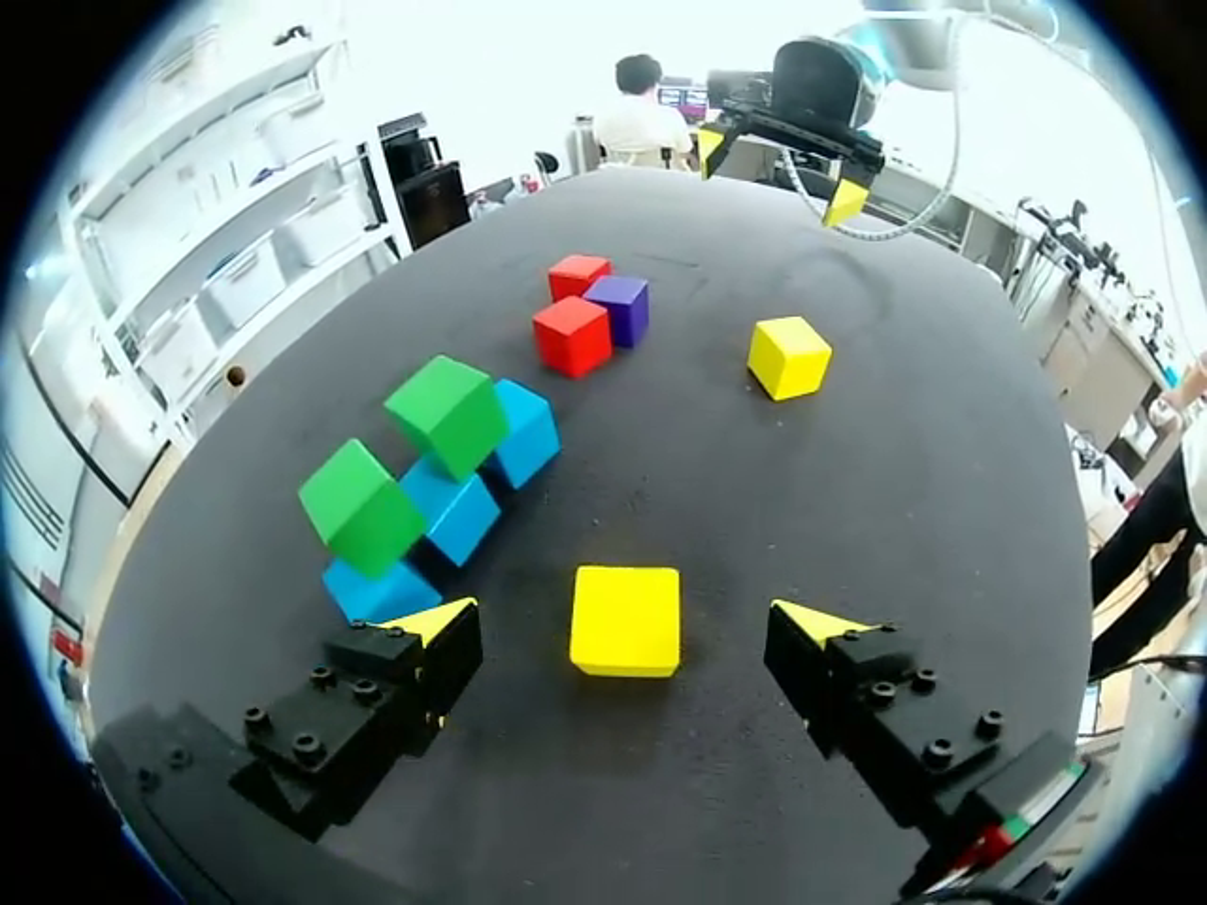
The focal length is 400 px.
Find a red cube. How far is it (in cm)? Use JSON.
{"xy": [572, 329], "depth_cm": 19.0}
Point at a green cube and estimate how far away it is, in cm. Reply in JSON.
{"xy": [449, 410], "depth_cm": 11.8}
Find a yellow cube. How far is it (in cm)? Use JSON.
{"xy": [627, 608], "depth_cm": 10.7}
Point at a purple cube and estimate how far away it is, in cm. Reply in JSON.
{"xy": [623, 293], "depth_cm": 20.8}
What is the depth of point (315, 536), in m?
0.157
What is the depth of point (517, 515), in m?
0.162
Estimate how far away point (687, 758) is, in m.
0.102
